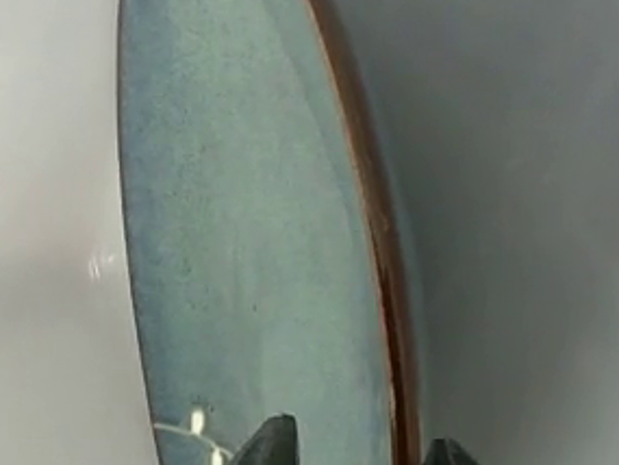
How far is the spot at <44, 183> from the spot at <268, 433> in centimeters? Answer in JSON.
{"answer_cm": 17.1}
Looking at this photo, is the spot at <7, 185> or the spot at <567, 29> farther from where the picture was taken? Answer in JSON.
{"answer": "spot at <7, 185>"}
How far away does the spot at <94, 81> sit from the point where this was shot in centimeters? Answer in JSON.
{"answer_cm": 26.6}
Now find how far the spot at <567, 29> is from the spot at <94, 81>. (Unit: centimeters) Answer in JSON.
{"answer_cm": 14.6}
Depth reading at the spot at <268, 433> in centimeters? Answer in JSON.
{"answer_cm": 13.7}
